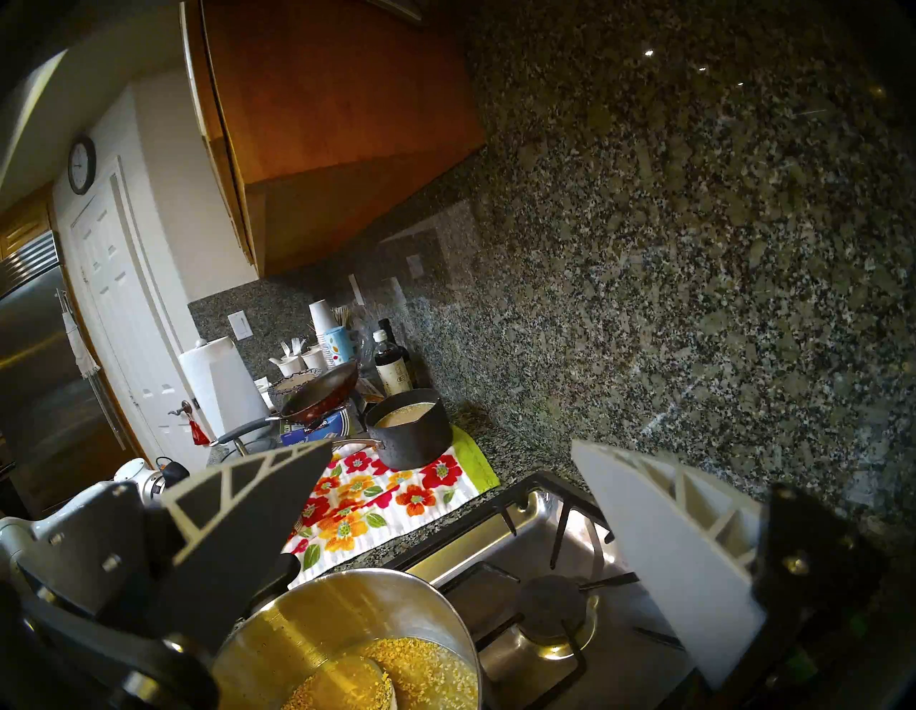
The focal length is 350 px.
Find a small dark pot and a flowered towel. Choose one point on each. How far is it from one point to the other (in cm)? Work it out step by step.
Small dark pot: pixel (415, 445), depth ≈ 59.1 cm
Flowered towel: pixel (364, 504), depth ≈ 54.2 cm
Offset across the image ≈ 11.5 cm
Depth offset = 59.1 − 54.2 = 4.9 cm
Straight-line distance = √(offset across the image² + depth offset²) = √(11.5² + 4.9²) = 12.5 cm
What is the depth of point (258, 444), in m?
0.83
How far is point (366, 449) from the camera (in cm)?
71.4
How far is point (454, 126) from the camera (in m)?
0.39
